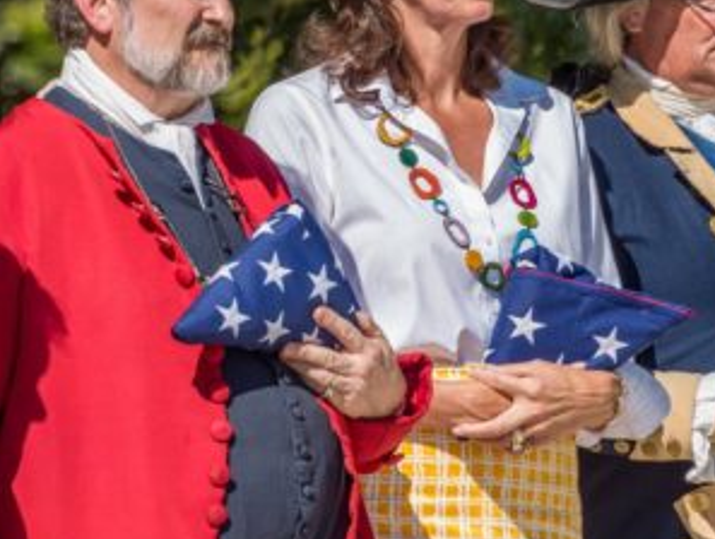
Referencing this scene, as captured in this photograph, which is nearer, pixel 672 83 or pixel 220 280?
pixel 220 280

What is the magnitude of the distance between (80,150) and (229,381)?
1.50 feet

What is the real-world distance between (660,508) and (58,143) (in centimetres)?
202

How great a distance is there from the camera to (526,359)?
33.3 feet

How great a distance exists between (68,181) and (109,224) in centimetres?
10

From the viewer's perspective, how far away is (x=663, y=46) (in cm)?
1152

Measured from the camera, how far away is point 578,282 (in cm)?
1008

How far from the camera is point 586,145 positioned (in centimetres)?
1106

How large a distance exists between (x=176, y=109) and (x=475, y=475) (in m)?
0.93

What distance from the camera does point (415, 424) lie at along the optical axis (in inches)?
388

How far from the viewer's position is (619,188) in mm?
11209

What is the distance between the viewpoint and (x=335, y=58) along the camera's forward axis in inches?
425

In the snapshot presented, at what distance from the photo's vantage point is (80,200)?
933 cm

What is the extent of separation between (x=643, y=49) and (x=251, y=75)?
7.97 meters

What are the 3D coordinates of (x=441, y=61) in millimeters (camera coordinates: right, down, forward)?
(147, -362, 10810)

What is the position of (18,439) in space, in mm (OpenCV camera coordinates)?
(-499, 250, 9124)

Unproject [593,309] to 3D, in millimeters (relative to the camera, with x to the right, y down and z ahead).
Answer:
(384, 65, 10128)

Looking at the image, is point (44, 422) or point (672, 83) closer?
point (44, 422)

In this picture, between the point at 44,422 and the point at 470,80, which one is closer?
the point at 44,422

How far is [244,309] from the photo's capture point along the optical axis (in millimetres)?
9014

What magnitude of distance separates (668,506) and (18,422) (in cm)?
224
